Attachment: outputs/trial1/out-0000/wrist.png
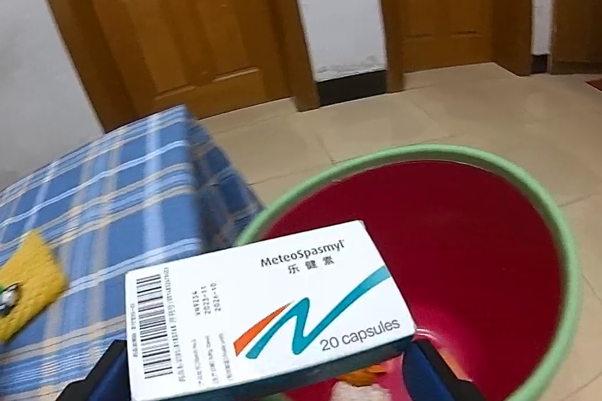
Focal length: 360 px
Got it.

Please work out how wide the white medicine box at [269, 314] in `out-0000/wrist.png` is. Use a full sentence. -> The real width of the white medicine box at [269, 314] in `out-0000/wrist.png` is roughly 50 mm.
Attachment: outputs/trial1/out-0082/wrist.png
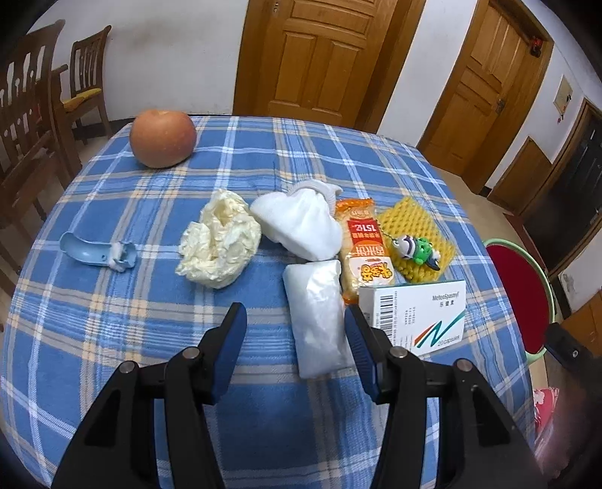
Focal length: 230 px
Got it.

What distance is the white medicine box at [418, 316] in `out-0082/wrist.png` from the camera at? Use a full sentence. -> The camera is separated from the white medicine box at [418, 316] in `out-0082/wrist.png` by 127 mm.
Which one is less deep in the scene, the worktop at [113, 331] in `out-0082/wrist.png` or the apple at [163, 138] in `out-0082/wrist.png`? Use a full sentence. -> In the depth comparison of the worktop at [113, 331] in `out-0082/wrist.png` and the apple at [163, 138] in `out-0082/wrist.png`, the closer one is the worktop.
